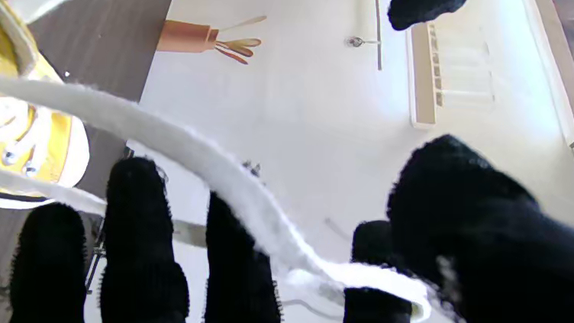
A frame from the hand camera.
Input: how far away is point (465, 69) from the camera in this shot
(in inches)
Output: Somewhere near 21.8 in.
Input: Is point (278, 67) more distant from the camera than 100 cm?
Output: no
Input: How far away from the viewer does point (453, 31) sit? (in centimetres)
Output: 58.0 cm, roughly.
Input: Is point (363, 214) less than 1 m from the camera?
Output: yes
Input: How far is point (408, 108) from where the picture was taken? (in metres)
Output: 0.517 m, roughly.
